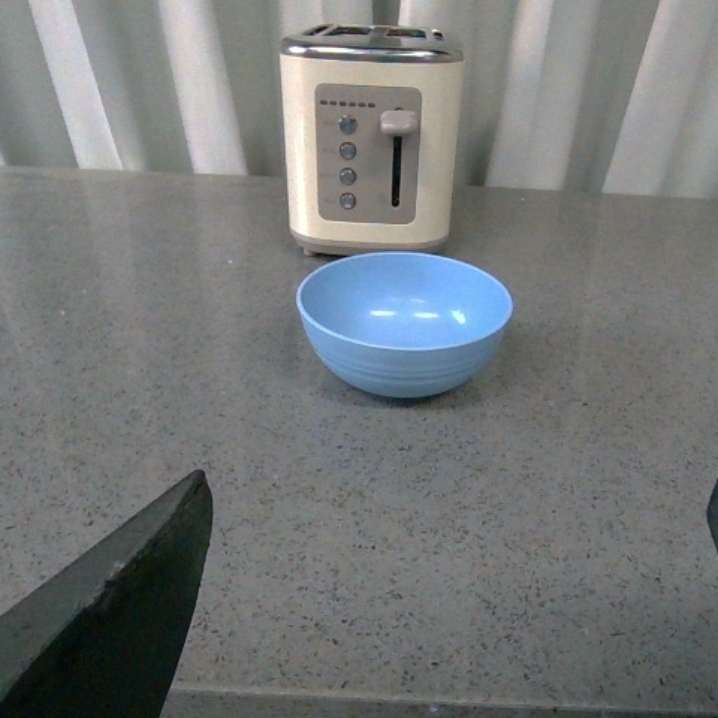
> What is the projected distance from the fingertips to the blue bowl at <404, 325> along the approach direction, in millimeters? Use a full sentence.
Measured along the approach axis, the fingertips are short of the blue bowl at <404, 325> by 313 mm.
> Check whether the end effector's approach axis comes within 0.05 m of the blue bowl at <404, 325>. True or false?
False
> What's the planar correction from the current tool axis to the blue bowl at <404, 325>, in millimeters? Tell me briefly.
It's 4 mm left and 121 mm down.
